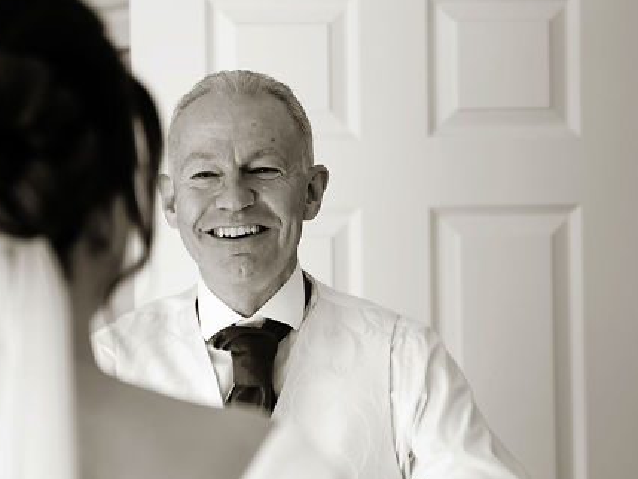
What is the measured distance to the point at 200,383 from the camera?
6.99 feet

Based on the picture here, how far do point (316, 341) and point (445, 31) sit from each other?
2.89ft

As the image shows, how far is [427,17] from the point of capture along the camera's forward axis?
262cm

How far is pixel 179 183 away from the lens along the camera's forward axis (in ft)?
6.92

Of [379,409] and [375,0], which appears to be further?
[375,0]

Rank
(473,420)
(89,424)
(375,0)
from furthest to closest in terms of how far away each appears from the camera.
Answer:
(375,0) → (473,420) → (89,424)

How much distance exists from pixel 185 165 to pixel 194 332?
0.32 m

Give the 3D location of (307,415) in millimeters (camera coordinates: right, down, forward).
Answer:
(-22, 326, 2101)

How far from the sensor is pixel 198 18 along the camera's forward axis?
8.47 ft

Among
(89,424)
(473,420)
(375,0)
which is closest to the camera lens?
(89,424)

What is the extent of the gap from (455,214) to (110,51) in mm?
1773

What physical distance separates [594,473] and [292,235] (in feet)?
3.45

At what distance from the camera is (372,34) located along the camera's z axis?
2603 millimetres

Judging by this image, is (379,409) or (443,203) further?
(443,203)

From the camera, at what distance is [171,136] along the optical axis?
2.14 m

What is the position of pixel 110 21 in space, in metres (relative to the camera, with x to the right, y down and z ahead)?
(-0.64, -0.67, 3.48)

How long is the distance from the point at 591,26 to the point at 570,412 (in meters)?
0.90

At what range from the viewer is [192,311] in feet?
7.22

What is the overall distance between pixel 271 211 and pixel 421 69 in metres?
0.71

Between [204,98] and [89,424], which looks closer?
[89,424]

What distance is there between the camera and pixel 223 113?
2.07 metres

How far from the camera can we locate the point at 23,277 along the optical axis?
929mm

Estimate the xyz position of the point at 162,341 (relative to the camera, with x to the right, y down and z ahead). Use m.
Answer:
(-0.30, 0.20, 2.20)
